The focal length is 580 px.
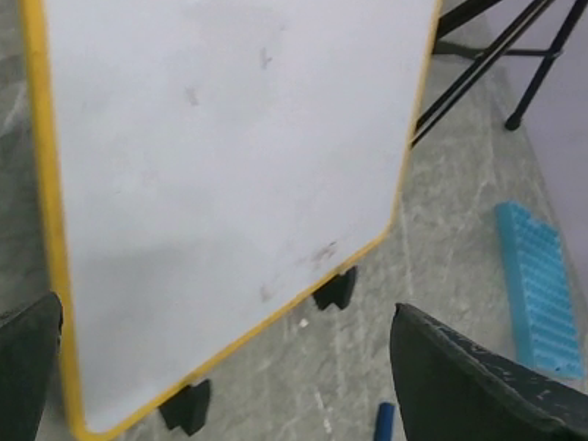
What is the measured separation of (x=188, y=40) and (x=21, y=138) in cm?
12.6

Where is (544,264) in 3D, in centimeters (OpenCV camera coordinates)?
(29.5, 5.3, 70.0)

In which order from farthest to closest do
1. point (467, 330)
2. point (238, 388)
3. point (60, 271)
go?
point (467, 330), point (238, 388), point (60, 271)

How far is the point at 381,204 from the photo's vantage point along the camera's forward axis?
0.429 meters

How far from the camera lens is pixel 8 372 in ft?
0.363

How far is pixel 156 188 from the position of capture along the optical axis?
0.223m

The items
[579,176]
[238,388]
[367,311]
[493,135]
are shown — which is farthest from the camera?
[579,176]

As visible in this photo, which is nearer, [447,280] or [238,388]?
[238,388]

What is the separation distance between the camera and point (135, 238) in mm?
222

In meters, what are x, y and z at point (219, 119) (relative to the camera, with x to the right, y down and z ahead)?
(-0.031, -0.042, 0.240)

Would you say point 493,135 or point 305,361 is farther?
point 493,135

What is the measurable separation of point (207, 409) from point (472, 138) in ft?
1.736

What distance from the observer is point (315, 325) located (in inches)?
15.96

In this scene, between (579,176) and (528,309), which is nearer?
(528,309)

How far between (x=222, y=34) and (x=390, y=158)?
0.213 meters

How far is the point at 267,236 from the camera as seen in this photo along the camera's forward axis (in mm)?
306

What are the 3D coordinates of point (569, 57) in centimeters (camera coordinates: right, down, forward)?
(38.6, -22.8, 84.5)

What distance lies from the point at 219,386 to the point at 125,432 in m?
0.066

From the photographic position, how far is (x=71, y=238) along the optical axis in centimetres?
19.5

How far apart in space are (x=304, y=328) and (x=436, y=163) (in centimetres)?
29.4

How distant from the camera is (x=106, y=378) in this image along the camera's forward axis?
236mm

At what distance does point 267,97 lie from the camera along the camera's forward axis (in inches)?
10.35

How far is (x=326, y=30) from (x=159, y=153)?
11.6cm
